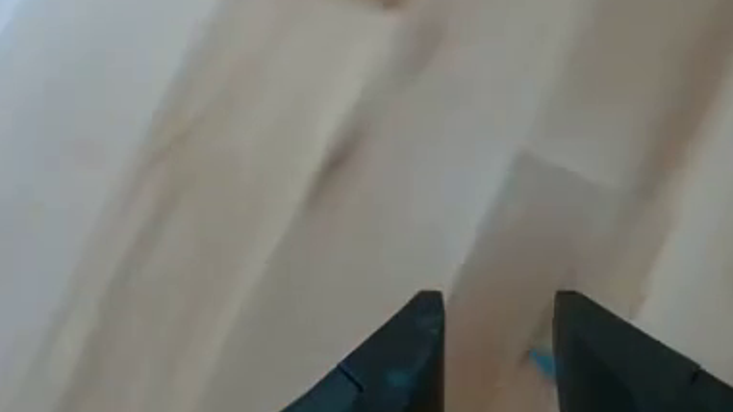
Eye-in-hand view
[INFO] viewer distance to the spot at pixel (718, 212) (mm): 148
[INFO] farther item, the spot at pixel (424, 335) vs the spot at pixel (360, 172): spot at pixel (360, 172)
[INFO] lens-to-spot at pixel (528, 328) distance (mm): 148
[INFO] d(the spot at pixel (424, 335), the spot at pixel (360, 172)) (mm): 80
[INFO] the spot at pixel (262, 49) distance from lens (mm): 167
